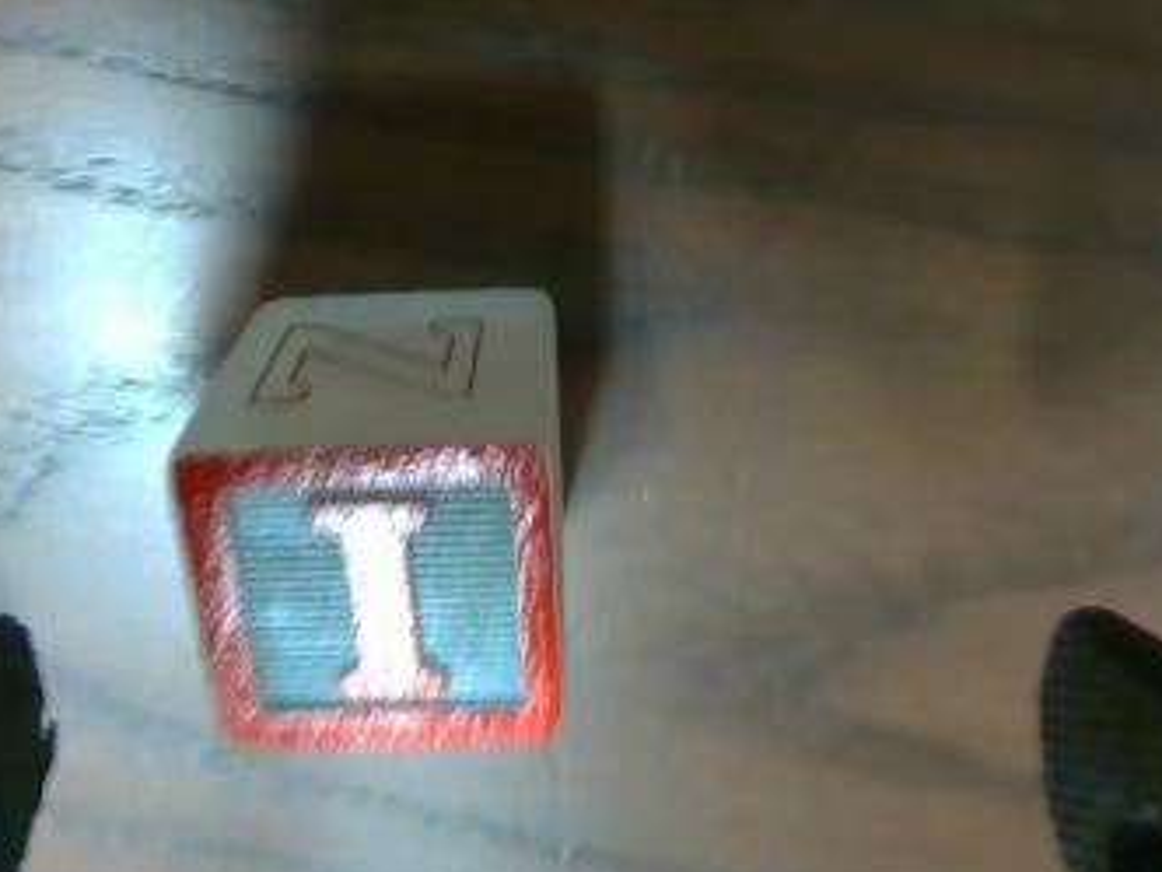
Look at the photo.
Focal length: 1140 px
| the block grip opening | 0.029 m |
